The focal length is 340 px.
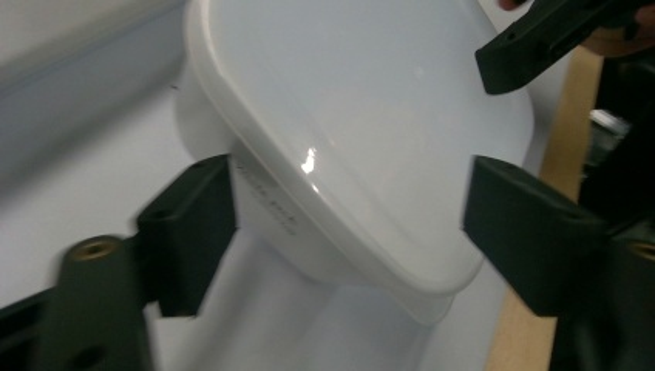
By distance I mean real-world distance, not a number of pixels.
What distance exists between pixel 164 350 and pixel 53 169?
8.8cm

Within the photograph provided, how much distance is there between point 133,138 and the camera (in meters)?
0.15

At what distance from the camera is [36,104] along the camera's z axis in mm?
149

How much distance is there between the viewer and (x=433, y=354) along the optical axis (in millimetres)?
146

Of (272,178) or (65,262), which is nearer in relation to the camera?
(65,262)

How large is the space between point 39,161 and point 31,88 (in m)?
0.04

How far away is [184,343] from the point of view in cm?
12.2

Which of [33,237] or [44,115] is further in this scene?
[44,115]

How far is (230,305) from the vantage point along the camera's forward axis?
0.437 feet

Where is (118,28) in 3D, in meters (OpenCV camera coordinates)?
(-0.110, -0.082, 0.174)

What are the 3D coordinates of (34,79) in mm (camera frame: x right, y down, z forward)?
(-134, -49, 153)

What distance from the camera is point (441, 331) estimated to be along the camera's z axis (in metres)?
0.15

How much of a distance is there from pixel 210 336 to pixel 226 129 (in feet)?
0.26

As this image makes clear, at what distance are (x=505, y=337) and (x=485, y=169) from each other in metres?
0.12

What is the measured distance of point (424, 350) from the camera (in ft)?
0.48

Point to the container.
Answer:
(348, 139)

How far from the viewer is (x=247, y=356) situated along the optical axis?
0.13 m

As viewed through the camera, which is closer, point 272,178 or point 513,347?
point 272,178
